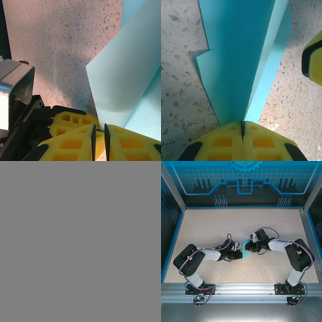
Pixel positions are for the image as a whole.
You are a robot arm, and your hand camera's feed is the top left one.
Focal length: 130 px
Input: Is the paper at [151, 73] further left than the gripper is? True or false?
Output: false
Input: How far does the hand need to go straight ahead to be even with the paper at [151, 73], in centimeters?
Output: Only counting the approach direction, the paper at [151, 73] is forward of the fingertip plane by 2.5 centimeters.
